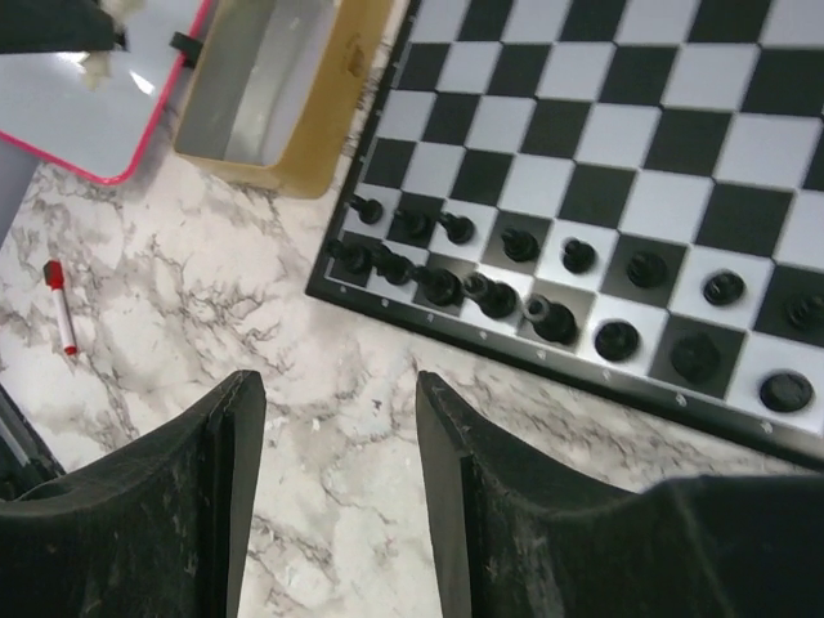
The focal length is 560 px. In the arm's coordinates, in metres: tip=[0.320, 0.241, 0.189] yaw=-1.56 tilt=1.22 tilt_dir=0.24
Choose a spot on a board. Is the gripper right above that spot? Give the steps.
Board: at (670, 129)
Spot straight below the gripper: (513, 424)
Error right in the image ≈ 0.089 m
Error up in the image ≈ 0.134 m
Image right, in the arm's axes = (cos(yaw), sin(yaw)) = (cos(-1.56), sin(-1.56)) = (0.011, -1.000)
Image up, in the arm's axes = (-sin(yaw), cos(yaw)) = (1.000, 0.011)
Move = error right × image right + error up × image up = 0.089 × (0.011, -1.000) + 0.134 × (1.000, 0.011) = (0.135, -0.088) m
Goal = tip + move = (0.320, 0.241) + (0.135, -0.088) = (0.455, 0.153) m
Distance to move = √(0.135² + (-0.088)²) = 0.161 m
Lined up (within 0.02 m)? 0.161 ≥ 0.02, so no
